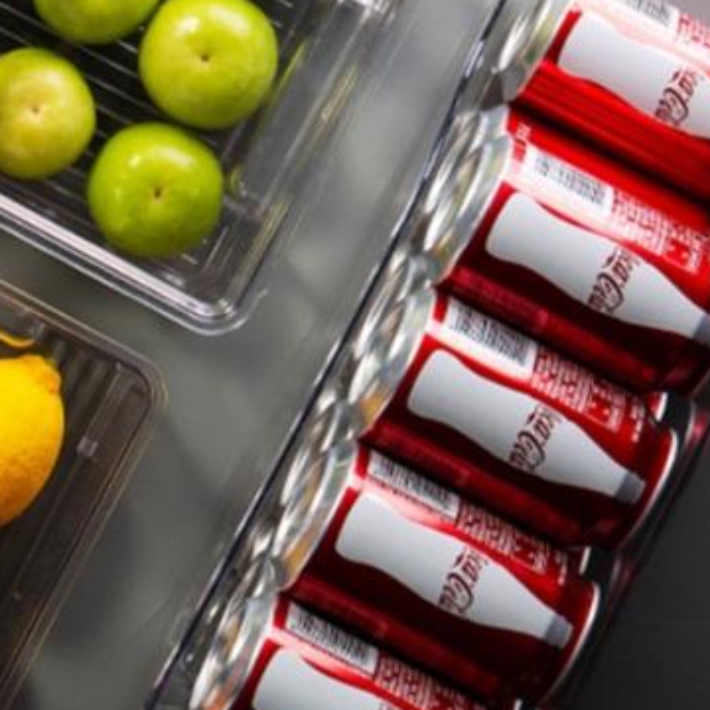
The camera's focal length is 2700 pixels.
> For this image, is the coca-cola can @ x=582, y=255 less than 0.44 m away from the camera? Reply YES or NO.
NO
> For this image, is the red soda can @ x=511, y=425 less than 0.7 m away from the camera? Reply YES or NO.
NO
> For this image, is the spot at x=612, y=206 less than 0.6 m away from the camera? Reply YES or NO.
NO
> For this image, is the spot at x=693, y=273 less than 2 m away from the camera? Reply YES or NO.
YES
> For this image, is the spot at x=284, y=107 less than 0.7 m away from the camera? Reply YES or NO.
NO
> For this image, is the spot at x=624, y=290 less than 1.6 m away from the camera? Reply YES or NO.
YES
